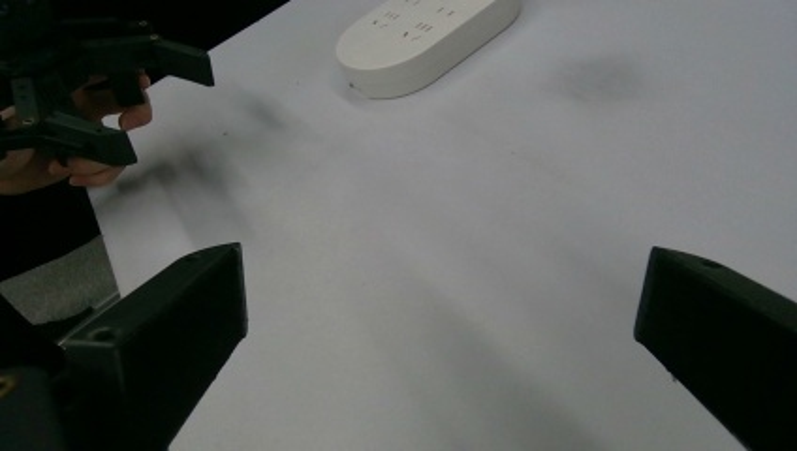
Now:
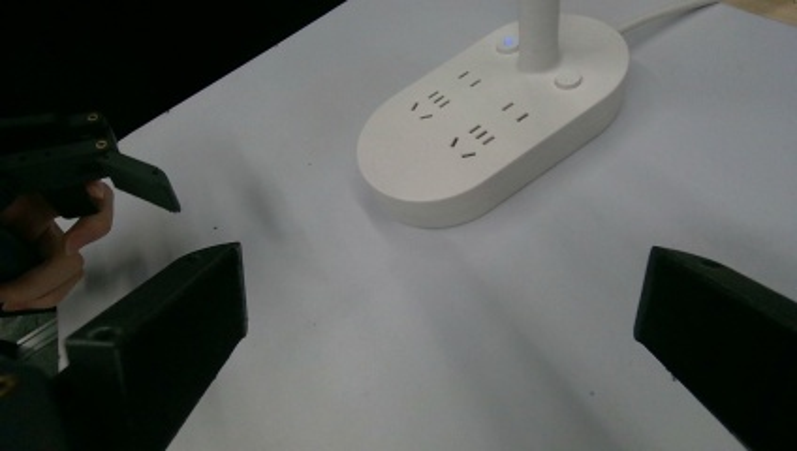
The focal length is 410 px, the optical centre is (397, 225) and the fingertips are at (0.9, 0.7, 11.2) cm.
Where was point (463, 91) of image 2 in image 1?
[409, 7]
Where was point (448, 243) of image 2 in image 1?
[406, 104]
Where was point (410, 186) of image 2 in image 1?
[375, 61]
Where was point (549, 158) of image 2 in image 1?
[473, 41]
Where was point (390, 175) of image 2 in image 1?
[359, 57]
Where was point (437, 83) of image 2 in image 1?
[390, 6]
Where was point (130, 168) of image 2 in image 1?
[175, 46]
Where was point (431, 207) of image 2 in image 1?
[391, 71]
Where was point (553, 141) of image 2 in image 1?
[473, 25]
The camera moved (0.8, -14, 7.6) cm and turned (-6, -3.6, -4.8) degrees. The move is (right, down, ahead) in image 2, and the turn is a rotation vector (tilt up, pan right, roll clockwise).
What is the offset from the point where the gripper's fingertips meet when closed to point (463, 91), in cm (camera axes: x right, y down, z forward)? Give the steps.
Match in image 1: (409, 7)
Lens distortion: small
With the camera's turn undone = (409, 7) rotated by (6, 3.6, 4.8) degrees = (458, -50)
Disparity in y = -50 - 91 = -141 px
Pixels from centre = -50 - 225 = -275 px
Depth = (focal length * move down - pixels from centre * move ahead) / disparity = (410 * (-14) - (-275) * 7.6) / (-141) = (-5740 - (-2090)) / (-141) = -3650 / (-141) = 25.9 cm
Right of the camera = (x - centre x) * depth / focal length = (463 - 397) * 25.9 / 410 = 4.2 cm
Down from the camera = (y - centre y) * depth / focal length = (91 - 225) * 25.9 / 410 = -8.5 cm
Offset = (right, down, depth) - fingertips = (4.2, -8.5, 25.9) - (0.9, 0.7, 11.2) = (3.3, -9.2, 14.7) cm
Would closing now pinch that exact spot? no
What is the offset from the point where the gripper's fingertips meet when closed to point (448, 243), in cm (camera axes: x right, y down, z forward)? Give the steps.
Match in image 1: (406, 104)
Lens distortion: small
With the camera's turn undone = (406, 104) rotated by (6, 3.6, 4.8) degrees = (445, 57)
Disparity in y = 57 - 243 = -186 px
Pixels from centre = 57 - 225 = -168 px
Depth = (focal length * move down - pixels from centre * move ahead) / disparity = (410 * (-14) - (-168) * 7.6) / (-186) = (-5740 - (-1276.8)) / (-186) = -4463.2 / (-186) = 24.0 cm
Right of the camera = (x - centre x) * depth / focal length = (448 - 397) * 24.0 / 410 = 3.0 cm
Down from the camera = (y - centre y) * depth / focal length = (243 - 225) * 24.0 / 410 = 1.1 cm
Offset = (right, down, depth) - fingertips = (3.0, 1.1, 24.0) - (0.9, 0.7, 11.2) = (2.1, 0.4, 12.8) cm
Would closing now pinch that exact spot? no
